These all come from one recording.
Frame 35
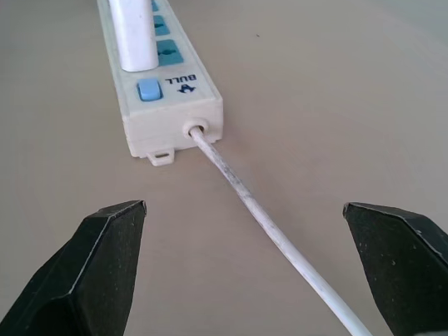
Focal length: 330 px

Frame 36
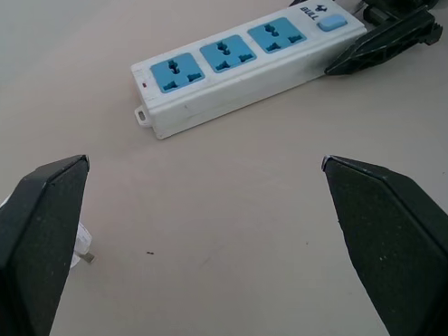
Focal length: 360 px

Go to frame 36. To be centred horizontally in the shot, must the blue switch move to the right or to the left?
left

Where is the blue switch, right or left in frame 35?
left

